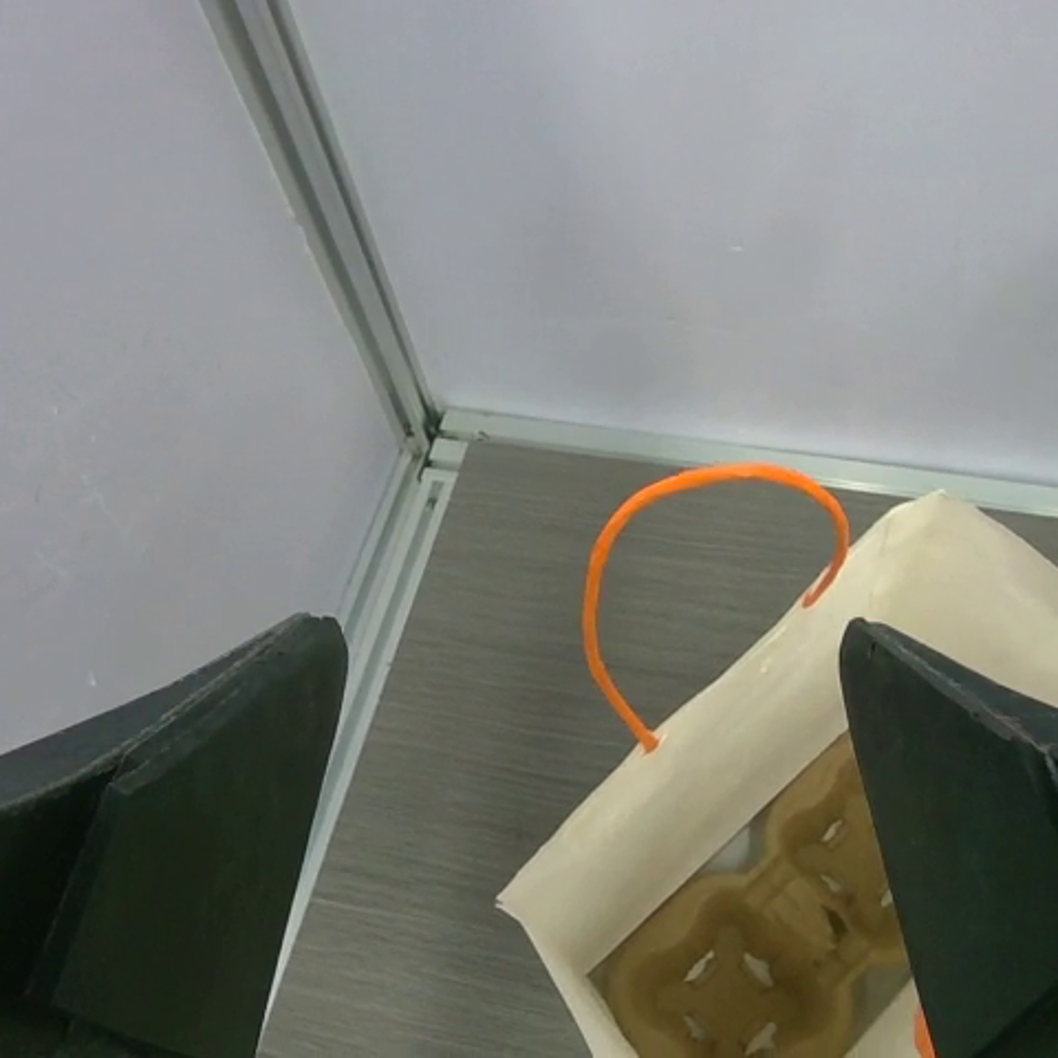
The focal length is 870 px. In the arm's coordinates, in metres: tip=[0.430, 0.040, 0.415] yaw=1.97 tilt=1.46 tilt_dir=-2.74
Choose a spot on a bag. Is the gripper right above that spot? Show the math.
Bag: at (724, 964)
Going straight down, the gripper lands at: (642, 947)
Error right in the picture: about 0.042 m
Error up in the picture: about -0.006 m
Picture right, in the arm's axes = (cos(yaw), sin(yaw)) = (cos(1.97), sin(1.97)) = (-0.389, 0.921)
Picture up, in the arm's axes = (-sin(yaw), cos(yaw)) = (-0.921, -0.389)
Move = error right * picture right + error up * picture up = 0.042 * (-0.389, 0.921) + (-0.006) * (-0.921, -0.389) = (-0.011, 0.041) m
Goal = tip + move = (0.430, 0.040) + (-0.011, 0.041) = (0.419, 0.081) m
Distance to move = sqrt((-0.011)^2 + 0.041^2) = 0.042 m
Lined up (within 0.02 m)? 0.042 >= 0.02, so no
